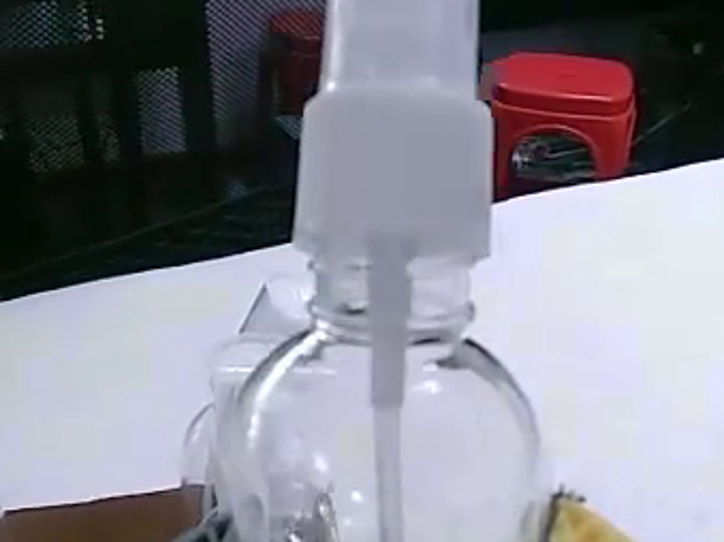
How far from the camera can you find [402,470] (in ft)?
0.343

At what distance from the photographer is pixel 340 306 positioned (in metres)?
0.105

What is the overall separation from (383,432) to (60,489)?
12.72 inches

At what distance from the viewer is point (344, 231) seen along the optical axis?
0.333ft

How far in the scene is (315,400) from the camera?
0.107 m

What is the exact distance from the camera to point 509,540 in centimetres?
11.0

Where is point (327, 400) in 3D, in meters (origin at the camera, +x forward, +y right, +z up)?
(0.106, -0.004, -0.014)

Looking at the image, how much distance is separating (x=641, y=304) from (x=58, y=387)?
282 mm

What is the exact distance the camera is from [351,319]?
10.5cm

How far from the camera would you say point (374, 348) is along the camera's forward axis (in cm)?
10.4

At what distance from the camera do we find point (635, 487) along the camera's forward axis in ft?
1.215

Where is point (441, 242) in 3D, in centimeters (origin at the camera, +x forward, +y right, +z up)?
(10.1, 0.8, 0.3)

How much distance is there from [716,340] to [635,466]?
10.6 cm
